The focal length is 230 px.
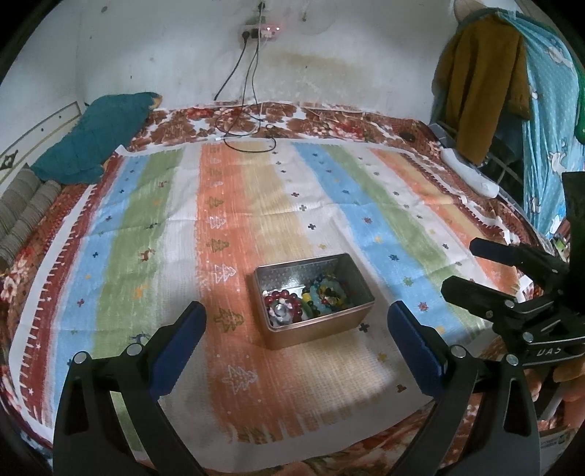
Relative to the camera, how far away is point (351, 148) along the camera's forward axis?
83.3 cm

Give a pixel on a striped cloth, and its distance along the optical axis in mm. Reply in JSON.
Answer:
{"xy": [233, 205], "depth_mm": 470}

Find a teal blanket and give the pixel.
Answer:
(94, 139)

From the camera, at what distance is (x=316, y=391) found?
0.749 ft

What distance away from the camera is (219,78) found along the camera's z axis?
31.80 inches

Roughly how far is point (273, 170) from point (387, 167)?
440 mm

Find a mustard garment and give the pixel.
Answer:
[478, 96]

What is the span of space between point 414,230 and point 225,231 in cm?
44.1

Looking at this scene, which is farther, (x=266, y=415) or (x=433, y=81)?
(x=433, y=81)

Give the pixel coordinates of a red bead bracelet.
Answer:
[282, 304]

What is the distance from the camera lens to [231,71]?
31.45 inches

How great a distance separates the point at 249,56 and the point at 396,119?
89.1 centimetres

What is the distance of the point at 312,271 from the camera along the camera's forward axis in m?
0.331

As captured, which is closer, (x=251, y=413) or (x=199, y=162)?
(x=251, y=413)

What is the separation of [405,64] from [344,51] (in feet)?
1.315

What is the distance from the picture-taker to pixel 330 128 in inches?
36.48

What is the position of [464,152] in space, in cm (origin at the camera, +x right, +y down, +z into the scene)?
(89.8, -47.7, 88.3)

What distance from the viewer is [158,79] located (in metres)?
0.703

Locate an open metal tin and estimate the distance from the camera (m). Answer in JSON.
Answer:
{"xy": [317, 331], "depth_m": 0.267}

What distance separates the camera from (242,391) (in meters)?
0.218

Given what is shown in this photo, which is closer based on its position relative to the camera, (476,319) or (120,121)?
(476,319)

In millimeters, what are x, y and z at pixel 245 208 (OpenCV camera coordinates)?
(-109, -70, 469)
